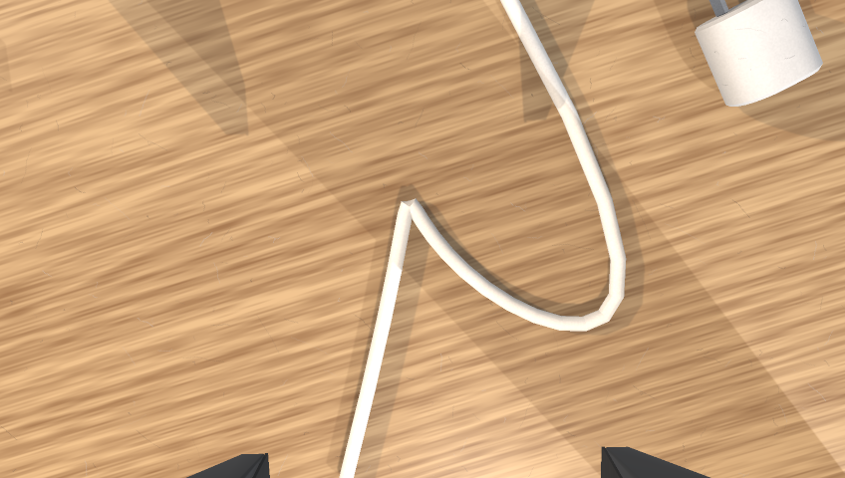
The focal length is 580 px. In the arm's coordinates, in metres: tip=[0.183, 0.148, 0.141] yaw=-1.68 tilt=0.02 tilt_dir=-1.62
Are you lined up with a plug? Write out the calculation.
Plug: pixel (757, 49)
Spot straight below the gripper: (428, 360)
Error right in the picture ~ 0.113 m
Error up in the picture ~ 0.117 m
Picture right, in the arm's axes = (cos(yaw), sin(yaw)) = (cos(-1.68), sin(-1.68)) = (-0.109, -0.994)
Picture up, in the arm's axes = (-sin(yaw), cos(yaw)) = (0.994, -0.109)
Move = error right * picture right + error up * picture up = 0.113 * (-0.109, -0.994) + 0.117 * (0.994, -0.109) = (0.104, -0.125) m
Goal = tip + move = (0.183, 0.148) + (0.104, -0.125) = (0.287, 0.023) m
Length of the move = sqrt(0.104**2 + (-0.125)**2) = 0.163 m
Lined up (within 0.02 m)? 0.163 >= 0.02, so no
